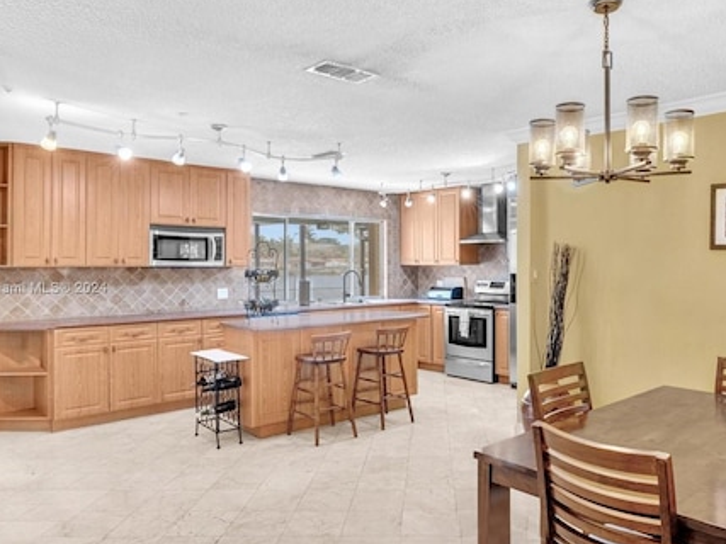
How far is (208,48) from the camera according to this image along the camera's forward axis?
9.84 ft

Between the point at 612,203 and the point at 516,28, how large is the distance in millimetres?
1928

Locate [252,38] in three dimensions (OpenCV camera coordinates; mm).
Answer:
(-498, -1083, 2846)

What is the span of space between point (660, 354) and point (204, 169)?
4727mm

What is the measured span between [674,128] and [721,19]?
0.67 m

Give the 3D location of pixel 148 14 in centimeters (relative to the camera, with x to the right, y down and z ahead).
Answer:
(-88, -108, 263)

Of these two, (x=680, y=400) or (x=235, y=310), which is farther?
(x=235, y=310)

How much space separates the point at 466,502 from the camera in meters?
3.36

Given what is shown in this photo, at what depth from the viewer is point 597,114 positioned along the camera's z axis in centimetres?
397

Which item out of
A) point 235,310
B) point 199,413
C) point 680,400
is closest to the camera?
point 680,400

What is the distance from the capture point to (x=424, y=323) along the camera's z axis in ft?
24.8

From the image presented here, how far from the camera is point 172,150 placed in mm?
5626

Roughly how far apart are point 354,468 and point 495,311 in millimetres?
3142

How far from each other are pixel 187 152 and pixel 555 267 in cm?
346

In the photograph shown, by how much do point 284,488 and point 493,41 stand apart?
2841mm

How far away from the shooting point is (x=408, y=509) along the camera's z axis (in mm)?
3309

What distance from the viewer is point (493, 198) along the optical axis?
7091mm

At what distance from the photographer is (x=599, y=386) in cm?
413

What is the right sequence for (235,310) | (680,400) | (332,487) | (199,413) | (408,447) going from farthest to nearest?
(235,310) → (199,413) → (408,447) → (332,487) → (680,400)

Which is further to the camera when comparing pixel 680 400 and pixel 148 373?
pixel 148 373

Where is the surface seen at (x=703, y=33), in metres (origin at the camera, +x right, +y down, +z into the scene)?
(1.56, -1.10, 2.56)

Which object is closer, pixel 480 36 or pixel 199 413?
pixel 480 36

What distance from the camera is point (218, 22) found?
2685 millimetres
